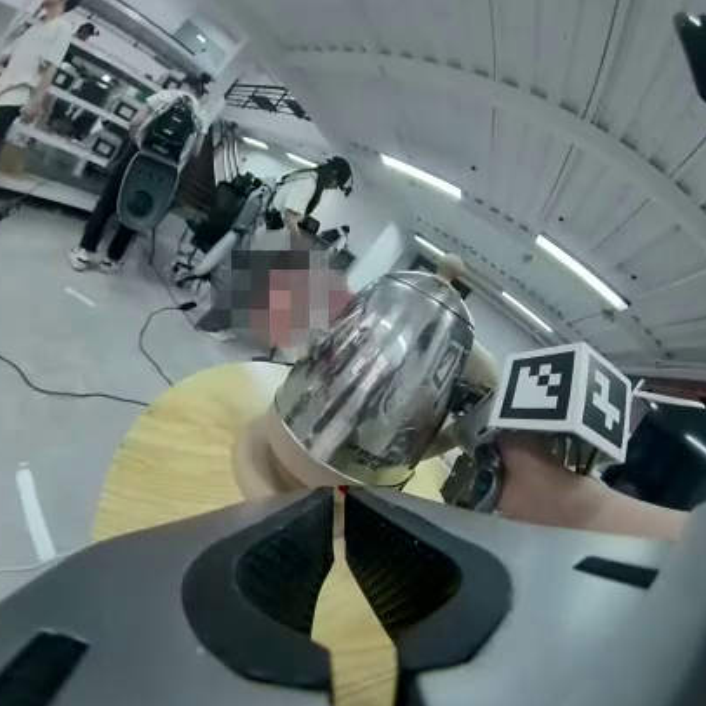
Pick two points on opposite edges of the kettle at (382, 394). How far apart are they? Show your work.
Physical span ≈ 17.2 cm
Opposite edges: (320, 465), (463, 303)
Span in the image = √((463 − 320)² + (465 − 303)²) = 216 px
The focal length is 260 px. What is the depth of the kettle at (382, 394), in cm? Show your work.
Depth = focal length × physical span / span in the image = 260 × 17.2 / 216 = 20.7 cm
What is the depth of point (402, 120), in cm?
256.5
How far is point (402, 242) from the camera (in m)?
4.883
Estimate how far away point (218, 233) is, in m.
2.157
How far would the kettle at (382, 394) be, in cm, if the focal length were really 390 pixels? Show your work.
Depth = focal length × physical span / span in the image = 390 × 17.2 / 216 = 31.1 cm
